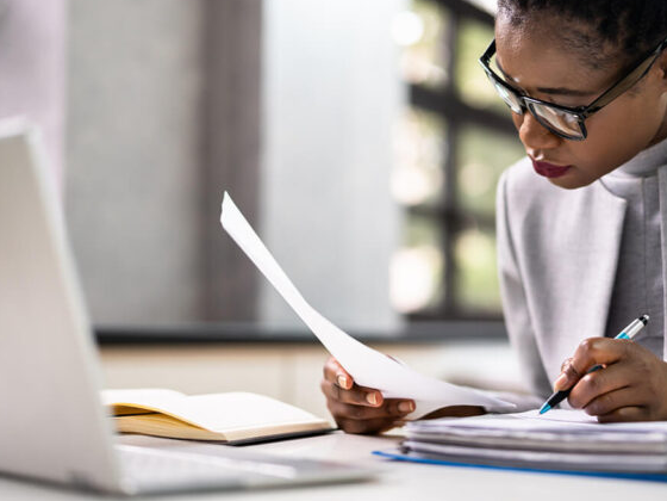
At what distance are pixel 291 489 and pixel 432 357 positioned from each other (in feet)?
9.57

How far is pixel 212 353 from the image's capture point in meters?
2.48

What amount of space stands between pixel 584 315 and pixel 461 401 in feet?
1.38

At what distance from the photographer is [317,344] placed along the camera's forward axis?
9.20 ft

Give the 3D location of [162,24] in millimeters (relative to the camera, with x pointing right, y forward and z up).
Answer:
(-584, 3045, 773)

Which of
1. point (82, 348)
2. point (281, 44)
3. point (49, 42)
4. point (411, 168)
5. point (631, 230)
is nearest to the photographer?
point (82, 348)

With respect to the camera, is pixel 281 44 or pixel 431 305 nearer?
pixel 281 44

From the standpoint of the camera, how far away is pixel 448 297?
15.4ft

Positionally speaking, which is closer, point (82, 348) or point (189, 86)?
point (82, 348)

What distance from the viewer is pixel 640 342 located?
129 centimetres

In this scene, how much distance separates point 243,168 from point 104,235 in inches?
23.2

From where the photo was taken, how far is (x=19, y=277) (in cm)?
58

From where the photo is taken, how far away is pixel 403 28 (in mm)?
4303

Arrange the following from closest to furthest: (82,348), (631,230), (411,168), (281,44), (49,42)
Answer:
(82,348) < (631,230) < (49,42) < (281,44) < (411,168)

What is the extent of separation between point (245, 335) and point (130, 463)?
187 cm

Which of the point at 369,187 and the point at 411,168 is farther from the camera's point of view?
the point at 411,168

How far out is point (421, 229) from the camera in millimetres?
4529

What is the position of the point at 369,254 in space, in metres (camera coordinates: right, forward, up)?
(0.15, 3.65, -0.02)

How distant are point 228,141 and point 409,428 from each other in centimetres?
247

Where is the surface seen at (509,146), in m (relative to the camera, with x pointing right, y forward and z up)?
(1.03, 5.11, 0.61)

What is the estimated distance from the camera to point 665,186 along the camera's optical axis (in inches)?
48.4

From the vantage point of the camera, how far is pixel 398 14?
387 centimetres

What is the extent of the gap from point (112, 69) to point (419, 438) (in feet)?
7.61
